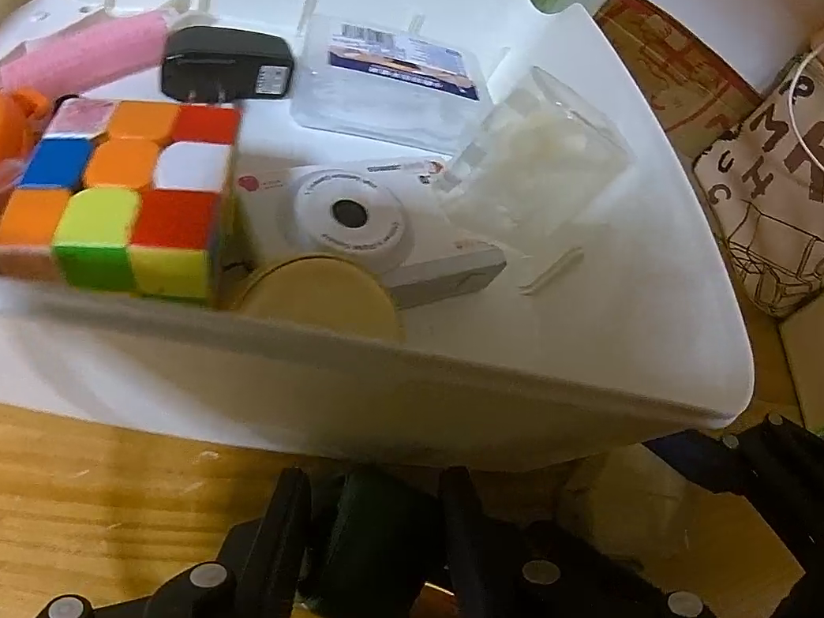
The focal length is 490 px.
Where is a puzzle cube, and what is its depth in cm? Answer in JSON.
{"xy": [126, 192], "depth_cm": 9.5}
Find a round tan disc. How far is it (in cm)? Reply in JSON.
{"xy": [323, 305], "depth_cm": 12.3}
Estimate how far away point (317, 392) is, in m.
0.080
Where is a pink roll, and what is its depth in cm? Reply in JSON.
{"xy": [84, 54], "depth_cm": 15.5}
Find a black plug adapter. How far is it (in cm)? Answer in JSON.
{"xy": [226, 61], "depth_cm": 17.0}
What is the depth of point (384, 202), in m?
0.159
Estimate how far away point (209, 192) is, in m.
0.101
